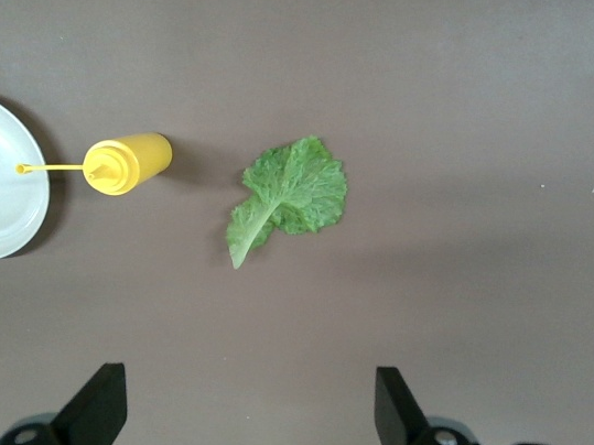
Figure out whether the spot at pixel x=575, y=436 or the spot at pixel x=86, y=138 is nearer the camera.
Pretty sure it's the spot at pixel x=86, y=138.
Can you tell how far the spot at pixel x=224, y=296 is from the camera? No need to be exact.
Maybe 0.55 m.
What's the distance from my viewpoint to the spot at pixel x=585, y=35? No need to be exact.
The camera is 0.49 m from the spot at pixel x=585, y=35.
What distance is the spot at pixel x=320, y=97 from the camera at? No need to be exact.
Roughly 0.49 m.
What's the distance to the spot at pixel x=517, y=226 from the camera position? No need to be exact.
It's 0.54 m away.
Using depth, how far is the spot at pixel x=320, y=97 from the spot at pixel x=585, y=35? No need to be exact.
roughly 0.31 m
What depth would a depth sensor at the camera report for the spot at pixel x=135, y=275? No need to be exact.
It's 0.53 m away.
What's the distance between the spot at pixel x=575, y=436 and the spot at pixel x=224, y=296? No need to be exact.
Around 0.54 m.
